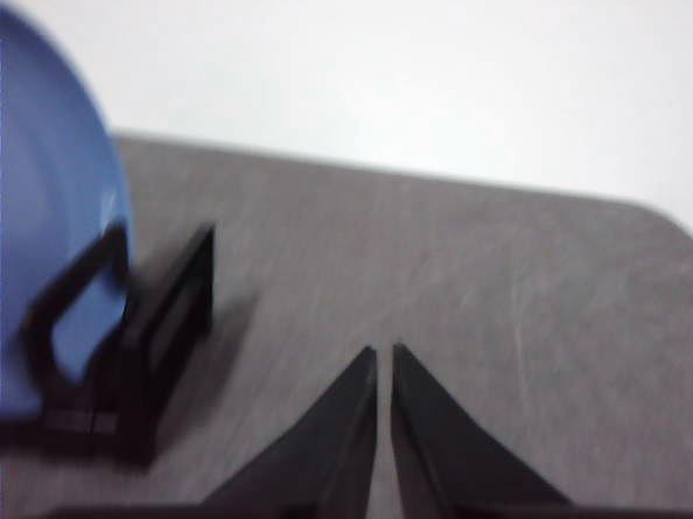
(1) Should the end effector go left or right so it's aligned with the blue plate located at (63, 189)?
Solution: Left.
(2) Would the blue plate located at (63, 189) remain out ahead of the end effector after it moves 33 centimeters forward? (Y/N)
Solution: N.
